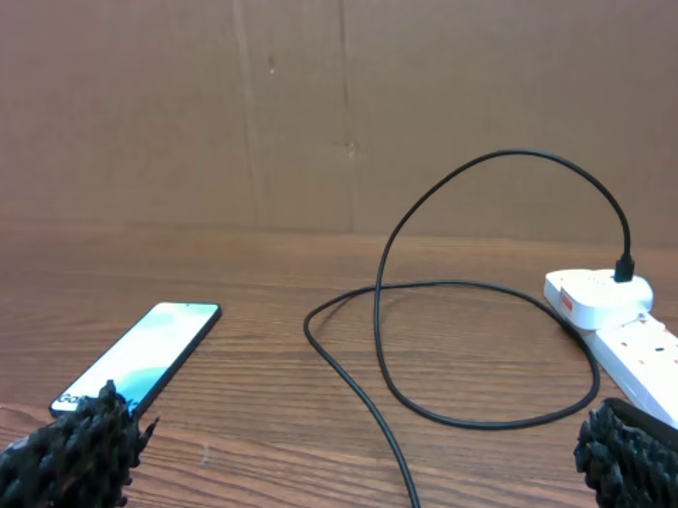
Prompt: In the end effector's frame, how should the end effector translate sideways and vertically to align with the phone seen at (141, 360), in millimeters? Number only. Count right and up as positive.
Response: (-203, -181)

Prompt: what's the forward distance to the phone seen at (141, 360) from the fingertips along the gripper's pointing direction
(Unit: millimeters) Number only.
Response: 250

